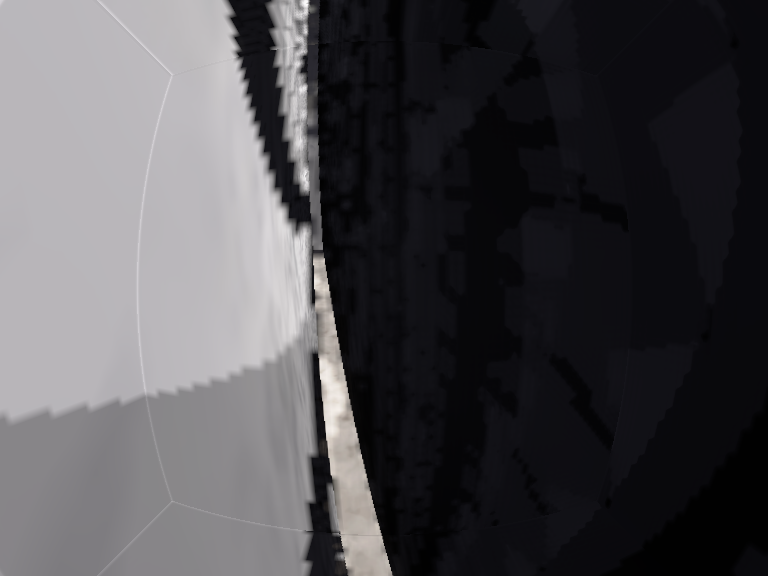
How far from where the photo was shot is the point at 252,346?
85mm

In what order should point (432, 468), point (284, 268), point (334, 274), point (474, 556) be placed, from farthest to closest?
1. point (334, 274)
2. point (284, 268)
3. point (432, 468)
4. point (474, 556)

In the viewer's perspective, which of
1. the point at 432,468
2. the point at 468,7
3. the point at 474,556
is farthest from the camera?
the point at 432,468

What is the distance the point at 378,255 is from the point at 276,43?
151mm

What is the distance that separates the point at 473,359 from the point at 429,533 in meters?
0.121

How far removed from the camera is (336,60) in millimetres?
390

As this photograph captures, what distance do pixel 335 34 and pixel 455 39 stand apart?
0.487 metres

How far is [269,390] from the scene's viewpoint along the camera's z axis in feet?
0.329

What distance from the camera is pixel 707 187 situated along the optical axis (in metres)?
0.019

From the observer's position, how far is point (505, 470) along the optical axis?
0.212 feet

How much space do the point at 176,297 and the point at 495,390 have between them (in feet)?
0.228

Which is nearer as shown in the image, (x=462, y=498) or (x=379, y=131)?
(x=462, y=498)

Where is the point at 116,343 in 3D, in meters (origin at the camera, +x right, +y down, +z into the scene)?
(-0.026, 0.005, 0.023)

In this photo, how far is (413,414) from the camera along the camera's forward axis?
5.78 inches

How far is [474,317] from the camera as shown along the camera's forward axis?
0.080 meters

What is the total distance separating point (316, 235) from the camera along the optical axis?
184.4cm

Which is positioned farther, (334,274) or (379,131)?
(334,274)

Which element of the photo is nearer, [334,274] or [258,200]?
[258,200]

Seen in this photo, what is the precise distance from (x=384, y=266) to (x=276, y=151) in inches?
3.78

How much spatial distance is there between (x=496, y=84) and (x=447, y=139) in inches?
1.13

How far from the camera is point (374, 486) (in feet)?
1.211

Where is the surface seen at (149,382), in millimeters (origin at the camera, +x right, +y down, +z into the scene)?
(-27, 11, 28)

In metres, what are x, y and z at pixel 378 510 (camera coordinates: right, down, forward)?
(-0.008, 0.308, 0.360)
